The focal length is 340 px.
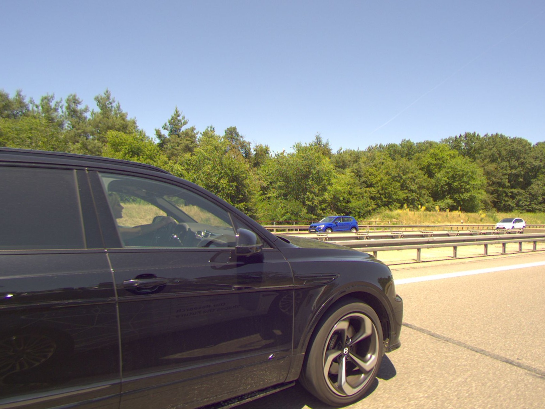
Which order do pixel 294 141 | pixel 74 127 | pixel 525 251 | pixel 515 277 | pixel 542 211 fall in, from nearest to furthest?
pixel 515 277 → pixel 525 251 → pixel 74 127 → pixel 294 141 → pixel 542 211

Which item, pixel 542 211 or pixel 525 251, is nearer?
pixel 525 251

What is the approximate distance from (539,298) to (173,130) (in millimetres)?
48003

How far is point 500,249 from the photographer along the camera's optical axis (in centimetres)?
1365

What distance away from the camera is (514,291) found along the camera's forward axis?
6.42m

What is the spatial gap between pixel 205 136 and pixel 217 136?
2021mm

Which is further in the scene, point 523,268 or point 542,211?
point 542,211

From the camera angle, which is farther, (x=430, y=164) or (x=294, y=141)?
(x=430, y=164)

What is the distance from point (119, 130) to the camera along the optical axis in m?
38.7

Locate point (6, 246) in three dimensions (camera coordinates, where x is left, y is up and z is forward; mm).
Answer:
(1753, -264, 2130)

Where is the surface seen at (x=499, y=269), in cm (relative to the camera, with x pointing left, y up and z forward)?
(-592, -163, 904)

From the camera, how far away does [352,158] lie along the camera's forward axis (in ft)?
218

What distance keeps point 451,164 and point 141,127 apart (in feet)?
195

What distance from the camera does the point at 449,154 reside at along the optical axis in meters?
77.7

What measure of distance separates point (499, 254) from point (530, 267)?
112 inches

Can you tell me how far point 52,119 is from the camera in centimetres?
4030

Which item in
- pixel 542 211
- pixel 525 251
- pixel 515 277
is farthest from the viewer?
pixel 542 211

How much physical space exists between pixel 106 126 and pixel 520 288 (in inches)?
1842

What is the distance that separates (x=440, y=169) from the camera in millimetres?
71786

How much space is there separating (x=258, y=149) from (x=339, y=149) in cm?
2040

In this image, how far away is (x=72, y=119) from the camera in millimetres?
40917

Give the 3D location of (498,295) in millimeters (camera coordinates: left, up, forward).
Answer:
(-3992, -1550, 6114)

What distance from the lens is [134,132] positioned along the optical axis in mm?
39692
